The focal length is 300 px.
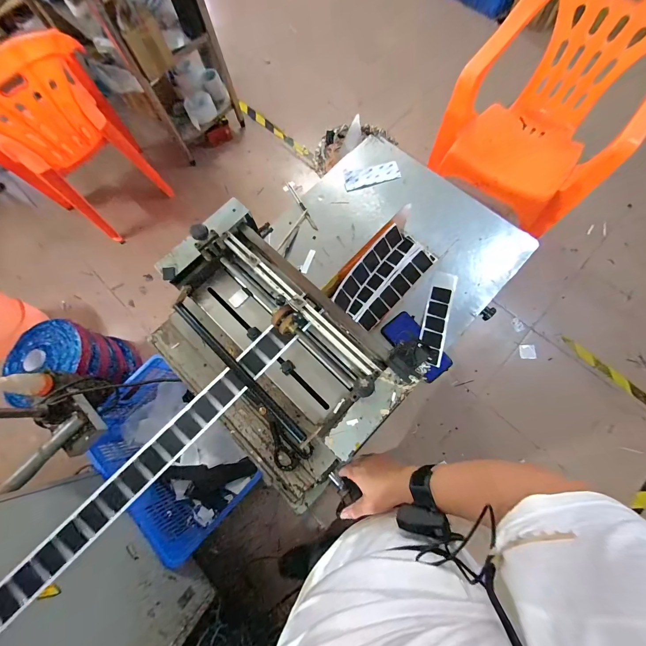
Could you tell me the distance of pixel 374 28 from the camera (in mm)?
1550

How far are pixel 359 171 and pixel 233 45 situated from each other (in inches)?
64.03

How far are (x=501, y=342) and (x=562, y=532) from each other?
115.2cm

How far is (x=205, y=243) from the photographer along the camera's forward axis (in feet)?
1.815

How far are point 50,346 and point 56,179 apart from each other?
65.4cm

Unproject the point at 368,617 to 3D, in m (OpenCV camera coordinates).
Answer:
(0.045, 0.290, 0.294)

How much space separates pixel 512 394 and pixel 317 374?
103.4 centimetres

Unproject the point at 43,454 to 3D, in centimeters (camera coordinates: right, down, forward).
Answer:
(-76.6, 36.1, 82.0)

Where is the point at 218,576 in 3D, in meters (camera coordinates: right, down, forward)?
(-0.373, 0.906, 1.065)

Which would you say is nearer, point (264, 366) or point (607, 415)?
point (264, 366)

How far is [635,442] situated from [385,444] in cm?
93.1

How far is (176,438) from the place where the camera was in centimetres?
53.5

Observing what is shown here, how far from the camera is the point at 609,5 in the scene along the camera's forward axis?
0.908 meters

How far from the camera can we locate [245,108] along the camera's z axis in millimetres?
1674

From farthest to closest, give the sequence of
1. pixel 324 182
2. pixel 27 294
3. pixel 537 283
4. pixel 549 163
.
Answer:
pixel 27 294, pixel 537 283, pixel 549 163, pixel 324 182

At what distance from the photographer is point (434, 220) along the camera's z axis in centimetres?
79.6

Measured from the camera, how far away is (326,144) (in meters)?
1.274

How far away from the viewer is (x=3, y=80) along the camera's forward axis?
87.9 centimetres

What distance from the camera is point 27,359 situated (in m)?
1.069

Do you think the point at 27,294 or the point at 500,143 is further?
the point at 27,294

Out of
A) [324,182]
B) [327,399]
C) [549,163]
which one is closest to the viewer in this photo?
[327,399]

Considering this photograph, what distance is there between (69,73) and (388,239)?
145.0 centimetres

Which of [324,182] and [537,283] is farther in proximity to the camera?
[537,283]
